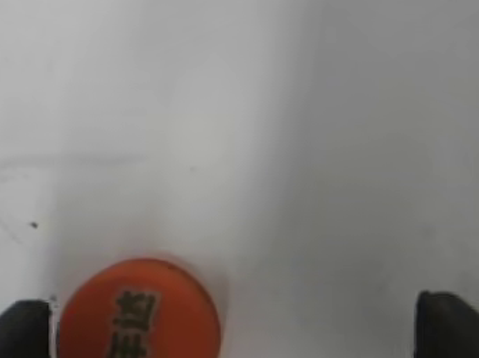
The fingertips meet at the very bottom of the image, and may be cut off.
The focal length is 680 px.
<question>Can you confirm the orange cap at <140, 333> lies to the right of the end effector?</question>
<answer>no</answer>
